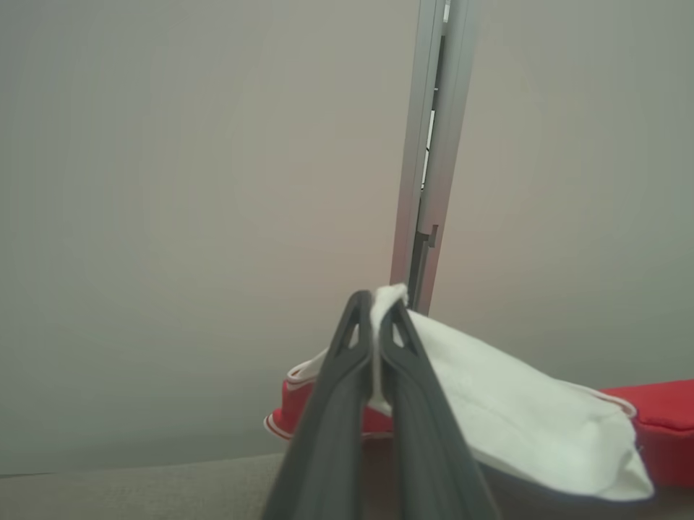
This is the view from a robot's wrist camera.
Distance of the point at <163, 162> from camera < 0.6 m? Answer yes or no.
yes
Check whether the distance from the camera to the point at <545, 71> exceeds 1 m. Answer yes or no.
no
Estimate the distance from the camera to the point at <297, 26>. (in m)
0.40 m
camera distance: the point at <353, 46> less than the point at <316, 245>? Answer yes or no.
yes
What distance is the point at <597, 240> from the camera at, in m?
0.55 m
